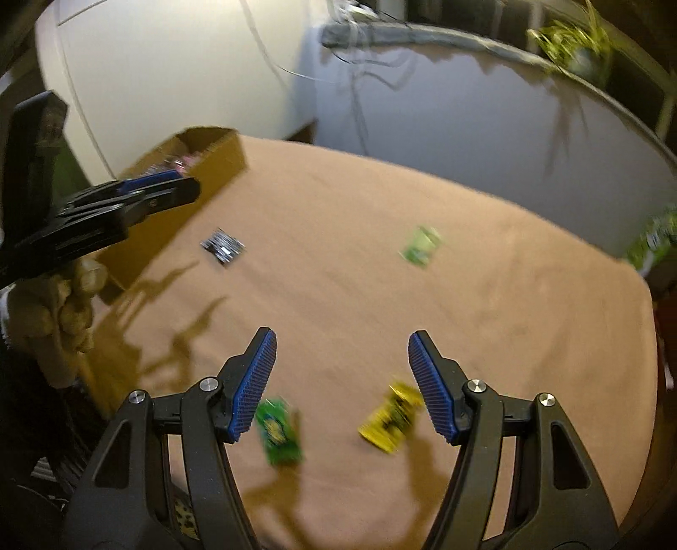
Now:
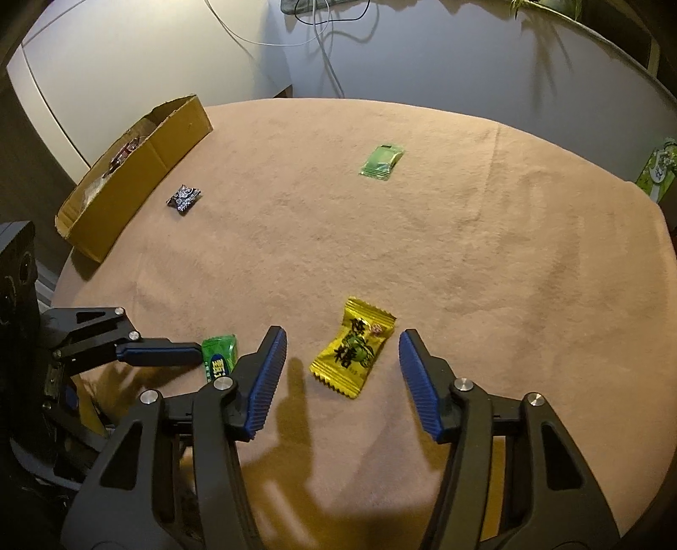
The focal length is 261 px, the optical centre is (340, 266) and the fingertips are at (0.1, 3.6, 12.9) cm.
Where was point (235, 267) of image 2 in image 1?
[287, 337]
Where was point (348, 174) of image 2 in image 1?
[391, 256]
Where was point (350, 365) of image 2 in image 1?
[391, 430]
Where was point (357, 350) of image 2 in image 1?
[399, 420]
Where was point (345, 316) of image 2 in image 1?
[391, 394]
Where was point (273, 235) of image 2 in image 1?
[323, 310]
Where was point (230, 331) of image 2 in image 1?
[283, 397]
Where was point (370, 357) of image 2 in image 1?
[408, 425]
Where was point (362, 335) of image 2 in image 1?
[402, 408]
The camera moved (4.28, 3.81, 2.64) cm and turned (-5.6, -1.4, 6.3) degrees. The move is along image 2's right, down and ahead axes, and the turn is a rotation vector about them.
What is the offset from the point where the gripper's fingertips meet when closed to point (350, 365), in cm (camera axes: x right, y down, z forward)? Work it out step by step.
In image 1: (391, 430)
Lens distortion: too large to triangulate
Depth by eye ≈ 12.2 cm
Right of the camera ≈ 0.5 cm
Down from the camera ≈ 4.9 cm
From the fingertips = (right, down, depth) − fingertips = (0.5, 4.9, 12.2) − (0.1, 3.6, 12.9) = (0.4, 1.3, -0.7) cm
If I closed now, would that point be between the fingertips? maybe
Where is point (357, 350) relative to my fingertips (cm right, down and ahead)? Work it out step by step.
In image 1: (399, 420)
Lens distortion: too large to triangulate
Depth by eye ≈ 12.4 cm
Right of the camera = (x − centre x) × depth ÷ focal length = (357 − 340) × 12.4 ÷ 261 = 0.8 cm
Down from the camera = (y − centre y) × depth ÷ focal length = (350 − 266) × 12.4 ÷ 261 = 4.0 cm
From the fingertips = (right, down, depth) − fingertips = (0.8, 4.0, 12.4) − (0.1, 3.6, 12.9) = (0.7, 0.4, -0.5) cm
If I closed now, would that point be between the fingertips? yes
